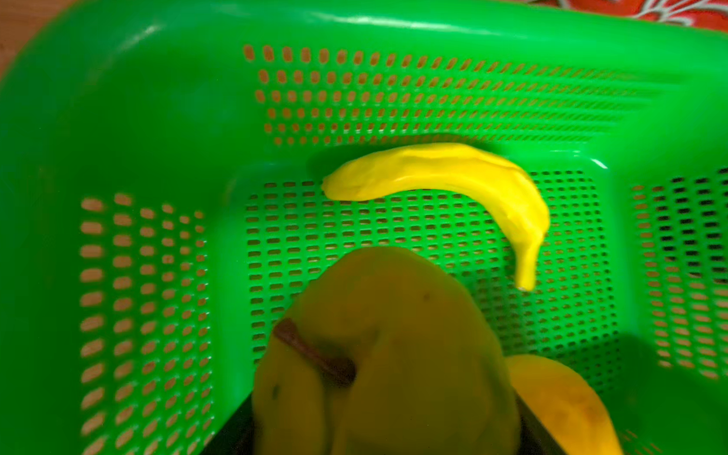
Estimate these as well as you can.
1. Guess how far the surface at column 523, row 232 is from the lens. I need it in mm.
190 mm
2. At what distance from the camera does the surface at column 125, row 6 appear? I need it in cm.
9.3 cm
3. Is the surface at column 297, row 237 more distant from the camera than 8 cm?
yes
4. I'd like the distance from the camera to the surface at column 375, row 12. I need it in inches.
4.3 in
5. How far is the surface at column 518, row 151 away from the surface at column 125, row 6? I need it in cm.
22.5 cm
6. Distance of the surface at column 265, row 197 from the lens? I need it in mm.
183 mm
